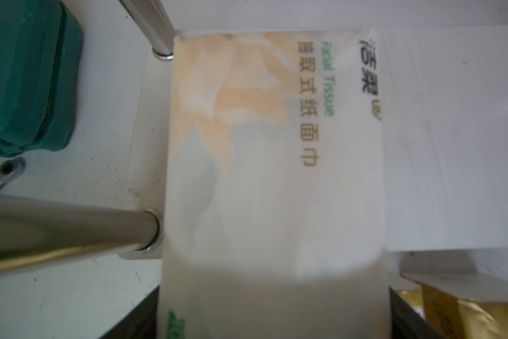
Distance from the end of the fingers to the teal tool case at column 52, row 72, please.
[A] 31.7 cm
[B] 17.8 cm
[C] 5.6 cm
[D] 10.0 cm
[A] 31.7 cm
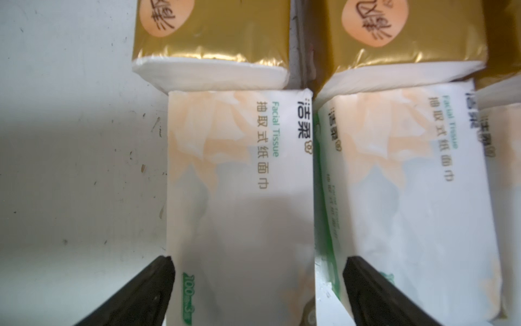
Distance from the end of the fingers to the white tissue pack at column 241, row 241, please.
1.5 cm
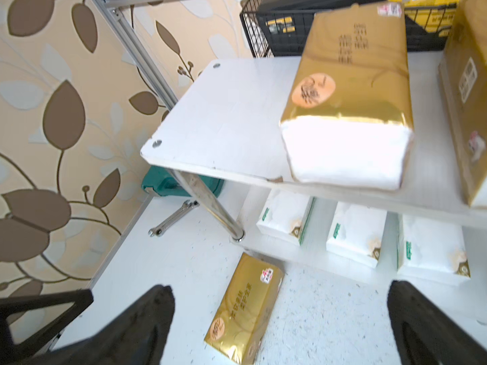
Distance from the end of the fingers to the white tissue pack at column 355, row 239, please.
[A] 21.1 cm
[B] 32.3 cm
[B] 32.3 cm
